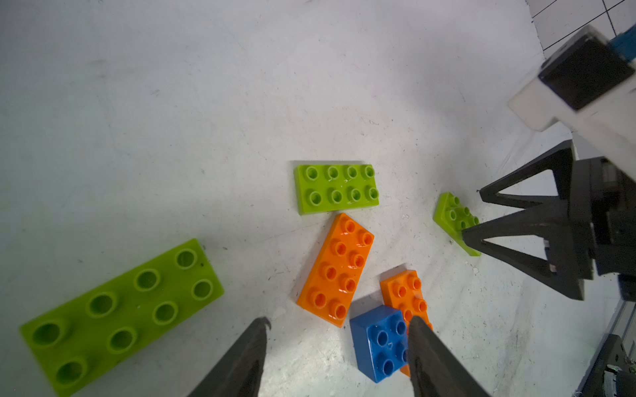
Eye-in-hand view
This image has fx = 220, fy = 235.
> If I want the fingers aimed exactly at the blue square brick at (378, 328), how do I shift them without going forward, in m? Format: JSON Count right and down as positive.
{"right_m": 0.033, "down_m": 0.043}
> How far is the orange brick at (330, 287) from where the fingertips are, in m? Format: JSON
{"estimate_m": 0.046}
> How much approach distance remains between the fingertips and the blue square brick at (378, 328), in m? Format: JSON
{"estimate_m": 0.028}
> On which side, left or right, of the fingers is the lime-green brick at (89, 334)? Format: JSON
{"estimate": "left"}
